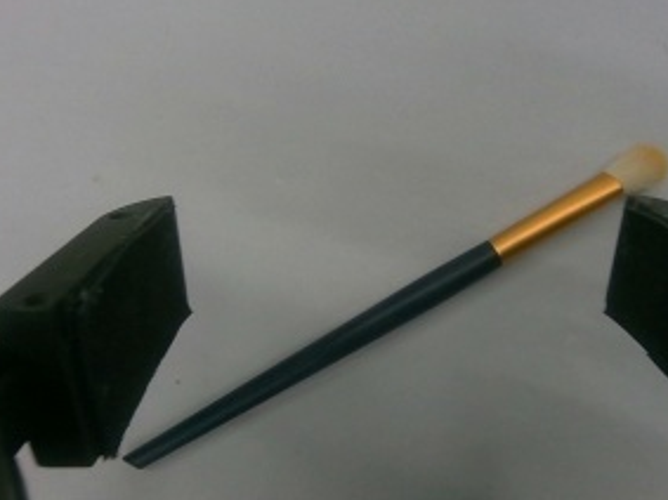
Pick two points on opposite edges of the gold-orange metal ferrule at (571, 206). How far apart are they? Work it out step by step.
True span ≈ 3.5 cm
Edges: (496, 251), (617, 179)
Span in the image = √((617 - 496)² + (251 - 179)²) = 141 px
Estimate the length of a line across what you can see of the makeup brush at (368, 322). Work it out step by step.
True span ≈ 16.0 cm
Edges: (126, 461), (665, 153)
Span in the image = √((665 - 126)² + (461 - 153)²) = 621 px
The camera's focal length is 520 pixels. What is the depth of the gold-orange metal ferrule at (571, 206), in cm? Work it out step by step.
Depth = focal length · true span / span in the image = 520 · 3.5 / 141 = 12.9 cm
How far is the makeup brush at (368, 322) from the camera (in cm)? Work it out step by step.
Depth = focal length · true span / span in the image = 520 · 16.0 / 621 = 13.4 cm
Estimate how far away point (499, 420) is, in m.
0.127
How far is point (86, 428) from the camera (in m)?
0.068
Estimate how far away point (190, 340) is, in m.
0.135
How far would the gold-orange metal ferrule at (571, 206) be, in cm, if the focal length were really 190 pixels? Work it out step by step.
Depth = focal length · true span / span in the image = 190 · 3.5 / 141 = 4.7 cm
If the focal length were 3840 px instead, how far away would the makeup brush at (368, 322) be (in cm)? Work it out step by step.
Depth = focal length · true span / span in the image = 3840 · 16.0 / 621 = 98.9 cm
